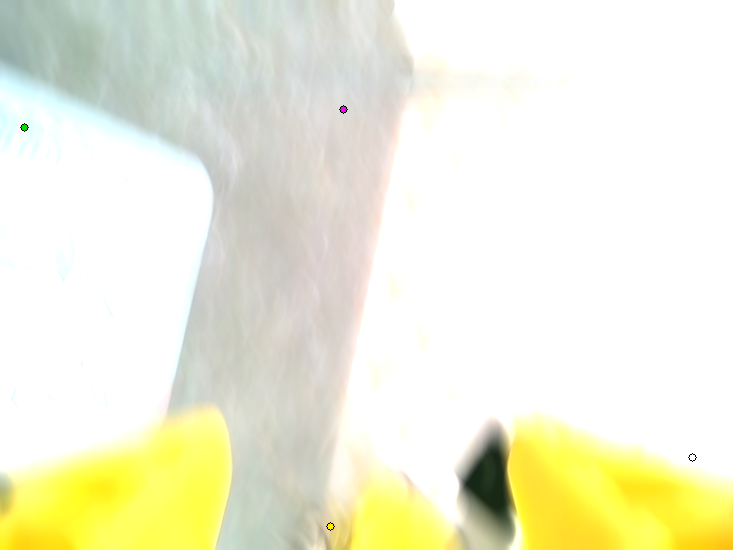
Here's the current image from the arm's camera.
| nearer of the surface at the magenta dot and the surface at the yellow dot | the surface at the yellow dot |
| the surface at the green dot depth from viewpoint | 143 mm |
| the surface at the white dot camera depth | 561 mm |
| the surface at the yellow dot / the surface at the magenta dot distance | 439 mm |
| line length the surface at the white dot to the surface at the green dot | 725 mm |
